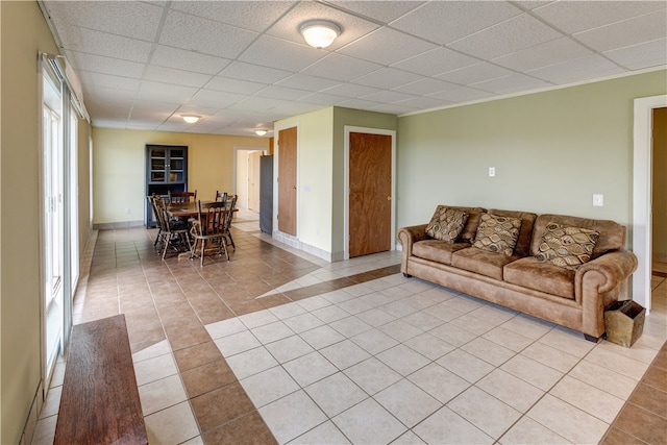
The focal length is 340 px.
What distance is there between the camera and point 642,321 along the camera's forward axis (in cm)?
288

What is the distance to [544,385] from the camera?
2.27m

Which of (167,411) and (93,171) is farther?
(93,171)

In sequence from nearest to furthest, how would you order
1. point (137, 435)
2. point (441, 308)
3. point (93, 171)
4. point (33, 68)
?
1. point (137, 435)
2. point (33, 68)
3. point (441, 308)
4. point (93, 171)

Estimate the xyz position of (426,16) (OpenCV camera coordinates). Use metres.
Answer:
(0.61, -1.35, 2.24)

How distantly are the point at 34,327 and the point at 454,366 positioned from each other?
266cm

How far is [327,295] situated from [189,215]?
2.84 meters

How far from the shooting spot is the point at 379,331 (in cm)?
299

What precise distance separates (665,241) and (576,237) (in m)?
3.38

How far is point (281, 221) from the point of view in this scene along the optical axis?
22.6 ft

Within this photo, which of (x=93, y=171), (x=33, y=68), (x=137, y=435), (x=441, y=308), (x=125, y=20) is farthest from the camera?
(x=93, y=171)

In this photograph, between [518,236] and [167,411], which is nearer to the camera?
[167,411]

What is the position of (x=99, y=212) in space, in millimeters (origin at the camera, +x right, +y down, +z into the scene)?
(-5484, -244, 8031)

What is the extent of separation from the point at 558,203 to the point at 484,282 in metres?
1.39

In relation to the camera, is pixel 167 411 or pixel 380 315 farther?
pixel 380 315

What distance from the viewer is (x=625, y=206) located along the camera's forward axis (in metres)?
3.44

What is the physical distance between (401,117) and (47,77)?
4858 mm

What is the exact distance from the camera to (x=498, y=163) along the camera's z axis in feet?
14.9

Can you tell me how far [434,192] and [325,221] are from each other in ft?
5.87

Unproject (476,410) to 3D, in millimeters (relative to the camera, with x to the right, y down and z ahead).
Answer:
(843, 1103, 2016)

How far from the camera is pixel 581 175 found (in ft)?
12.3

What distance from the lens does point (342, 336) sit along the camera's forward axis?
292 centimetres

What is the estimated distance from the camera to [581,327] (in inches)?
113
